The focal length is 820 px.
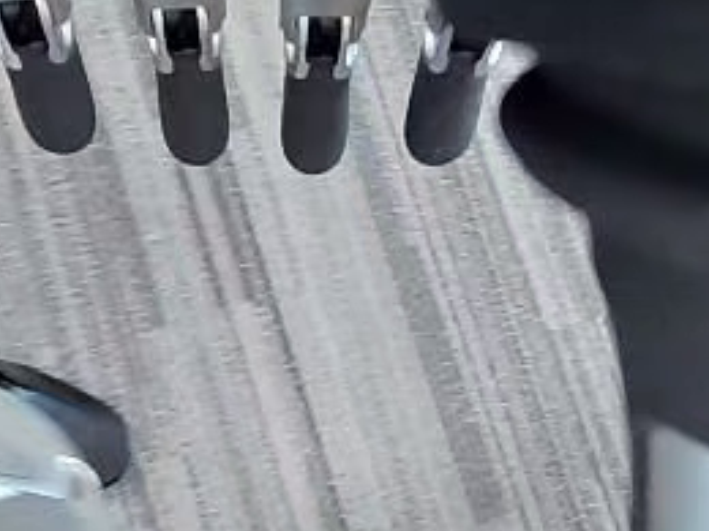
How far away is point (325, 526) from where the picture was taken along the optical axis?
1.953 feet

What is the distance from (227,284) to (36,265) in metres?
0.137

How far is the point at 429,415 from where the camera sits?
25.55 inches

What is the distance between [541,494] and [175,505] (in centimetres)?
29.5

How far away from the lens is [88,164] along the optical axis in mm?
592

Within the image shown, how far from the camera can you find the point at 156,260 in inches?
23.44

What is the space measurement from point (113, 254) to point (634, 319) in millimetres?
560

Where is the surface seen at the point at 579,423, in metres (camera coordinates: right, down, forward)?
(0.185, 0.132, 0.699)

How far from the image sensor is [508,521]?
2.142 feet

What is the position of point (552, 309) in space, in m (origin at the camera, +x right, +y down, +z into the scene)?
(0.166, 0.038, 0.716)

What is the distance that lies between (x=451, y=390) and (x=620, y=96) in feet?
2.038

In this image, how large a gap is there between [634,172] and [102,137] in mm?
593

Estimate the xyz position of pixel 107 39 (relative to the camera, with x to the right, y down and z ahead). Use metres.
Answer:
(-0.188, -0.171, 0.621)

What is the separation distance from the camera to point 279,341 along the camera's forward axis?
616 millimetres

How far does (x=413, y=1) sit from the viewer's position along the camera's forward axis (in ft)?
2.422

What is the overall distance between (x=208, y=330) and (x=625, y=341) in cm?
55.3

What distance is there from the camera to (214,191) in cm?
62.6

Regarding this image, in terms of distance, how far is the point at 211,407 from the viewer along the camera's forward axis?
0.585m
